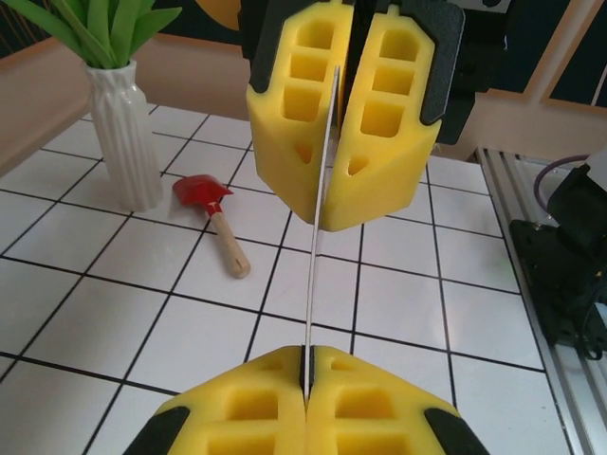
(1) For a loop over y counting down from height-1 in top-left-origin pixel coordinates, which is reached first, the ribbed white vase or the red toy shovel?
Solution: the red toy shovel
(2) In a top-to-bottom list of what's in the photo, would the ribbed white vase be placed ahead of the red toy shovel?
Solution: yes
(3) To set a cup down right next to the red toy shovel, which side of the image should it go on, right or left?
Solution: left
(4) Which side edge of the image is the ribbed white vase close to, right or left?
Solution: left
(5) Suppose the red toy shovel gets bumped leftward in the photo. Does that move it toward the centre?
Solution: no
